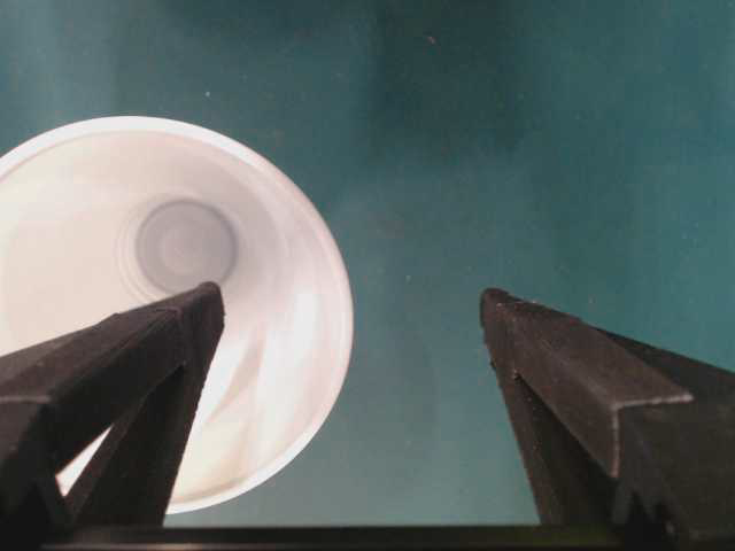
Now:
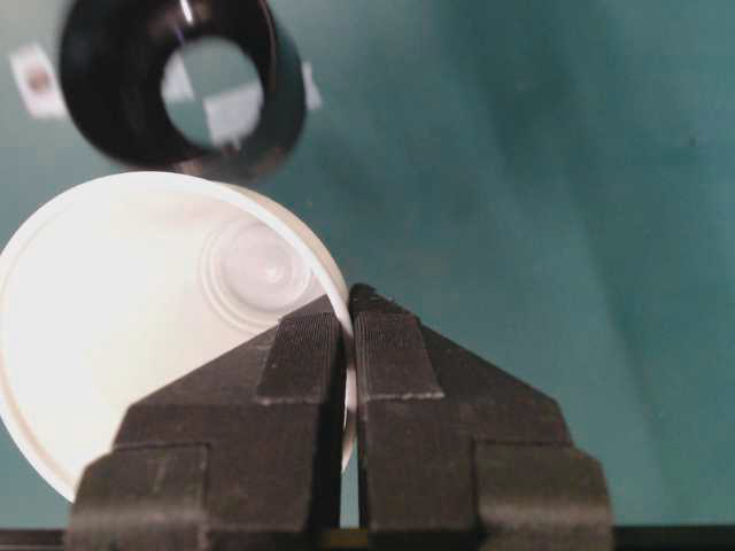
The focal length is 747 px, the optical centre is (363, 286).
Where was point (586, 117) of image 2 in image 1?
[654, 49]
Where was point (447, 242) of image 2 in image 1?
[412, 191]
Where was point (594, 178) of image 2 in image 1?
[639, 142]
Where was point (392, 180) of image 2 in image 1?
[351, 76]
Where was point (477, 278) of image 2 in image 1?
[442, 252]
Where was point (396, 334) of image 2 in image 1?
on the gripper
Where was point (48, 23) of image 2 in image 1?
out of view
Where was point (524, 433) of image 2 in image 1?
on the gripper
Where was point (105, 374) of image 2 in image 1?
out of view
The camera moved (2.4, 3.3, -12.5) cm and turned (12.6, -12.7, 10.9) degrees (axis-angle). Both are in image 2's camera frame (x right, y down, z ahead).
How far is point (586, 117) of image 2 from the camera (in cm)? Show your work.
Same point in image 1: (654, 49)
Lens distortion: small
Corrected for the turn = (654, 49) rotated by (-12.6, 12.7, -10.9) degrees = (803, 135)
Shift in x = 803 - 586 = 217 px
Pixels from centre = 803 - 363 = 440 px
Depth = (focal length * move right - pixels from centre * move ahead) / shift = (747 * 2.4 - 440 * (-12.5)) / 217 = (1792.8 - (-5500)) / 217 = 7292.8 / 217 = 33.6 cm
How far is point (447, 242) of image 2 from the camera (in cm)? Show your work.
Same point in image 1: (412, 191)
Lens distortion: small
Corrected for the turn = (412, 191) rotated by (-12.6, 12.7, -10.9) degrees = (579, 331)
Shift in x = 579 - 447 = 132 px
Pixels from centre = 579 - 363 = 216 px
Depth = (focal length * move right - pixels from centre * move ahead) / shift = (747 * 2.4 - 216 * (-12.5)) / 132 = (1792.8 - (-2700)) / 132 = 4492.8 / 132 = 34.0 cm
